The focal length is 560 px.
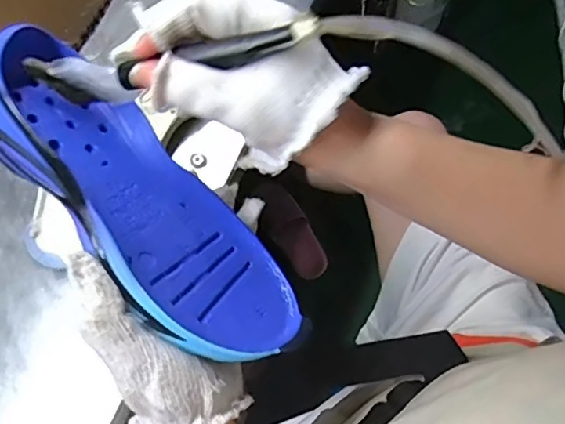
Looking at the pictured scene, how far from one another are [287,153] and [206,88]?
5.1cm

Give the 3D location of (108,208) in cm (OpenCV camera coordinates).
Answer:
(-9.6, -0.2, 31.3)

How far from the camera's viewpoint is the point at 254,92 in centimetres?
27.4

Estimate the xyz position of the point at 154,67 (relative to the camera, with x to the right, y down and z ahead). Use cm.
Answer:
(-6.2, -7.1, 27.4)

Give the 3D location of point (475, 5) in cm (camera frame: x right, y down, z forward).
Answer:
(44.4, -47.7, 125.0)

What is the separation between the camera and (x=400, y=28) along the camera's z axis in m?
0.255

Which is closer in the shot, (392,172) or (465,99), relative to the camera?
(392,172)

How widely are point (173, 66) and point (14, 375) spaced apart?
0.377 meters

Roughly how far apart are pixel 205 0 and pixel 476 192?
17.6 cm

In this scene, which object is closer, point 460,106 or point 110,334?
point 110,334

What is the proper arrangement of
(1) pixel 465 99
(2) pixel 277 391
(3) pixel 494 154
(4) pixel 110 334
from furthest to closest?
(1) pixel 465 99 > (2) pixel 277 391 > (3) pixel 494 154 > (4) pixel 110 334

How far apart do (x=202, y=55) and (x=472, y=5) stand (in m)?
1.165

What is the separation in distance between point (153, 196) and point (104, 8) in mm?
392

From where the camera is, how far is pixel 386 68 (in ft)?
4.565

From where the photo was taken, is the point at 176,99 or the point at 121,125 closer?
the point at 176,99

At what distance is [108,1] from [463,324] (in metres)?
0.523

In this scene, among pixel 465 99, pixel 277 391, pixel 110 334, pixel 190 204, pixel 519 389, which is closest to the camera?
pixel 519 389

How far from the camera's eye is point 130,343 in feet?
0.956

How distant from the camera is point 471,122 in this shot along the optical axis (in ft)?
4.677

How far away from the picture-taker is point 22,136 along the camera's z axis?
292mm

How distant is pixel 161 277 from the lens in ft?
1.044

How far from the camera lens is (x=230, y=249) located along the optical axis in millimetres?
355

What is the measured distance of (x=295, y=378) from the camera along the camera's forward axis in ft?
3.760
